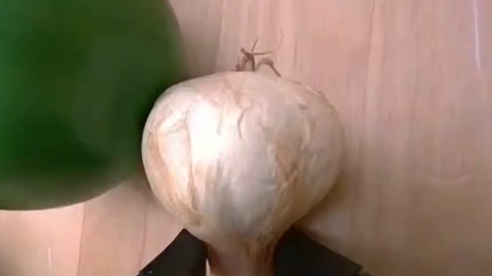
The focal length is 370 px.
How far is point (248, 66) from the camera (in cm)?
11.7
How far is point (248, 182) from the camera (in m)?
0.075
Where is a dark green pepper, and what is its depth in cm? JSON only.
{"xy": [21, 84], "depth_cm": 6.5}
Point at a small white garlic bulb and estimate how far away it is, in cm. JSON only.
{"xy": [241, 164], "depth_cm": 7.4}
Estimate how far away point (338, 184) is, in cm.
10.5
